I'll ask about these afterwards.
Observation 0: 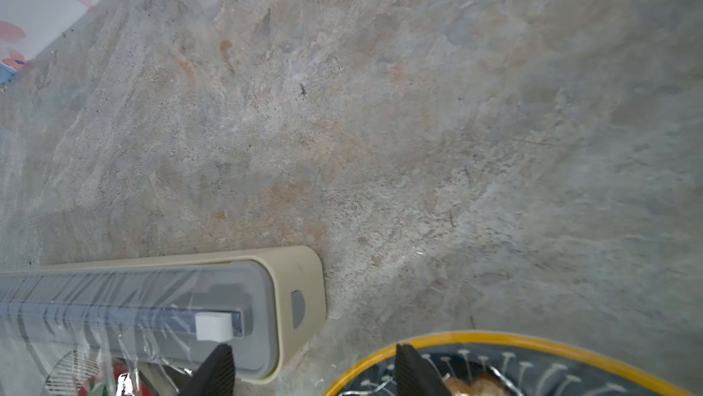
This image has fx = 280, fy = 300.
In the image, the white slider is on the left.
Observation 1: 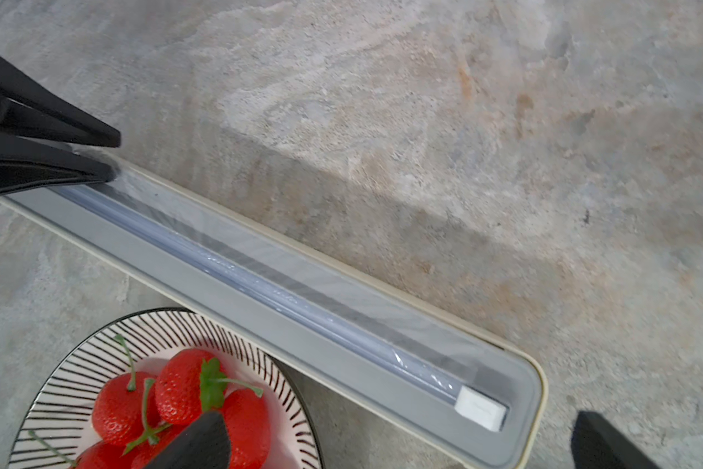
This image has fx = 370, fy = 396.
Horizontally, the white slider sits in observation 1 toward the right.
